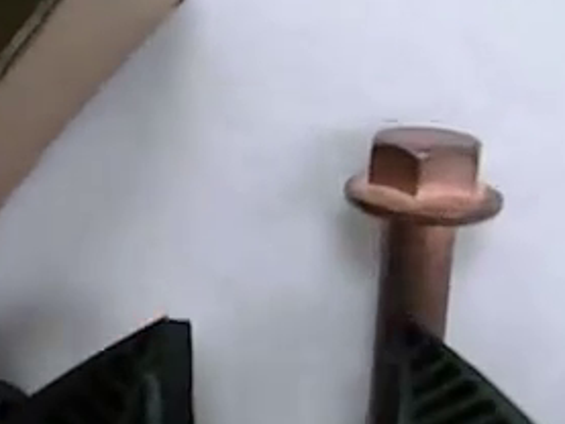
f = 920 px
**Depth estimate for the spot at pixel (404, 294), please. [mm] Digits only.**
123

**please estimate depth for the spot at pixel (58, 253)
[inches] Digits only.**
5.4

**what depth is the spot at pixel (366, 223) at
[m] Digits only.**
0.134

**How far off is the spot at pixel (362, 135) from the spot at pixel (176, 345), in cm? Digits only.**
4.0

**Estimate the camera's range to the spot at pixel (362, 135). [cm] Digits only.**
13.1

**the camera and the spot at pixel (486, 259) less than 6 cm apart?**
no

